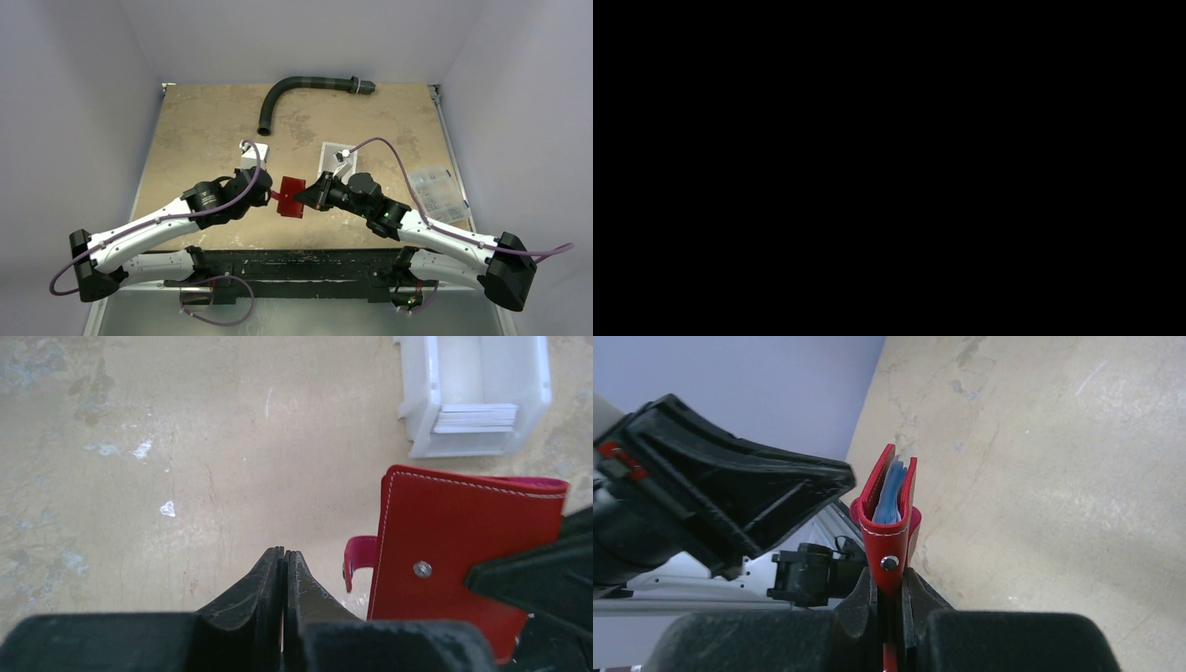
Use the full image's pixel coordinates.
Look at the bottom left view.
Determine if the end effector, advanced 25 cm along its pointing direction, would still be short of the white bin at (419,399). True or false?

False

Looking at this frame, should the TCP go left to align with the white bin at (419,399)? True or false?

False

